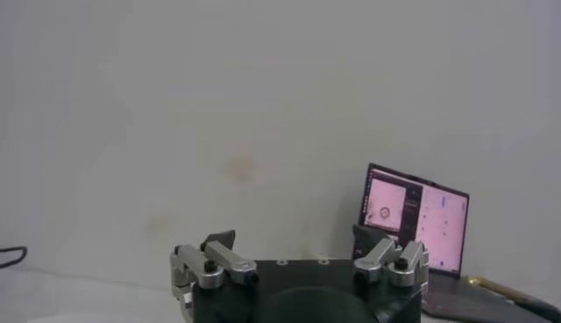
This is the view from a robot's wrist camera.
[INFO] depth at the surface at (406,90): 86 cm
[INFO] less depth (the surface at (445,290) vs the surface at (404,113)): The surface at (445,290)
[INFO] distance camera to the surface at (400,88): 85 cm
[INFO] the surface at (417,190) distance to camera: 79 cm
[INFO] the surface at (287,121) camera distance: 76 cm
